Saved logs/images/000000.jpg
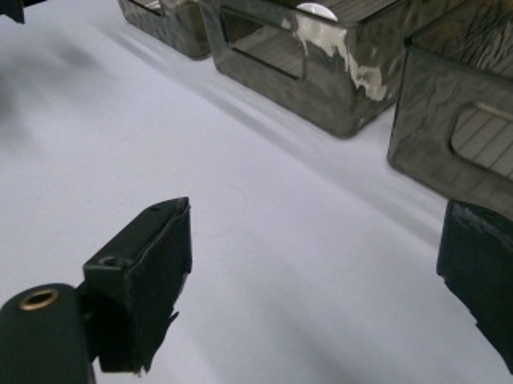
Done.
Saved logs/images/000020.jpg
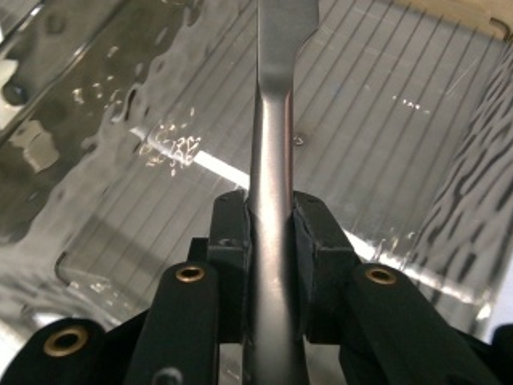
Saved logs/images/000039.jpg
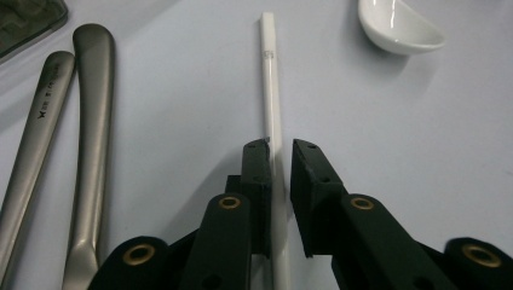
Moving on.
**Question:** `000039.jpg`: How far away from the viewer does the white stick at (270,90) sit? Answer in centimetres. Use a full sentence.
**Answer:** The distance between the camera and the white stick at (270,90) comes out to 13.1 centimetres.

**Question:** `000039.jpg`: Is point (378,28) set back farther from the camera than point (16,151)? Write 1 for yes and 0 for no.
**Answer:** 1

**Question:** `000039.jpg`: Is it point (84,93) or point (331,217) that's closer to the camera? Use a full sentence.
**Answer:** Between point (331,217) and point (84,93), the nearer to the camera turns out to be point (331,217).

